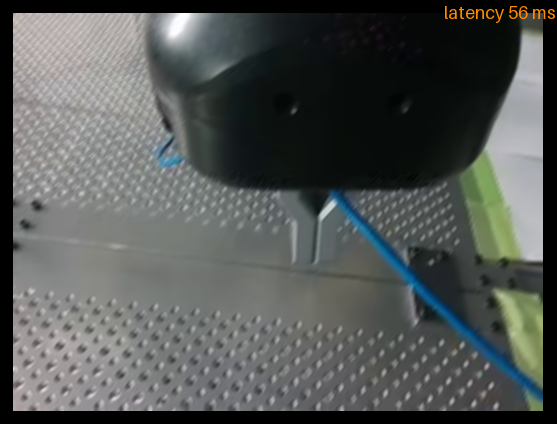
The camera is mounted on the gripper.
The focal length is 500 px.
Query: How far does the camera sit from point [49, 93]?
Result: 71.8 centimeters
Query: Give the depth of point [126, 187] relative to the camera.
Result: 59.7 centimeters
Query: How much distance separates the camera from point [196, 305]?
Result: 48.9 centimeters
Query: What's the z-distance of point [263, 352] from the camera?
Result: 46.4 centimeters
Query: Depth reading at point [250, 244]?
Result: 55.3 centimeters
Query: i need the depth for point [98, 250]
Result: 52.5 centimeters
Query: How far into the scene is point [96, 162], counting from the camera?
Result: 62.3 centimeters
